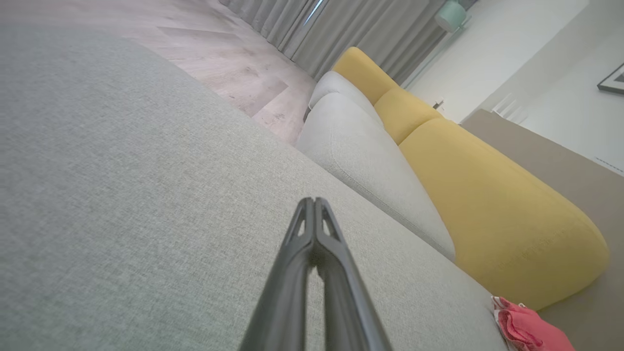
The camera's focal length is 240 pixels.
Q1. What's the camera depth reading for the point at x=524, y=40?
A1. About 1.65m from the camera.

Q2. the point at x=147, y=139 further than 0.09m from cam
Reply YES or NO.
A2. YES

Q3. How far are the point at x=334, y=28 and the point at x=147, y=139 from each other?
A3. I get 3.55m.

